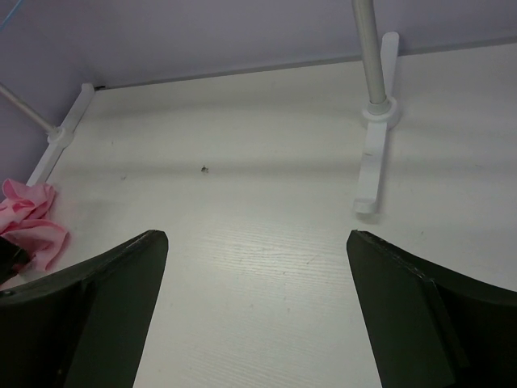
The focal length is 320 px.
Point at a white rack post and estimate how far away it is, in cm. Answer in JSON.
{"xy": [381, 113], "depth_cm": 49.2}
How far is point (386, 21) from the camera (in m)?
0.562
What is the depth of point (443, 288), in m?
0.075
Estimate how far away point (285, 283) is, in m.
0.438
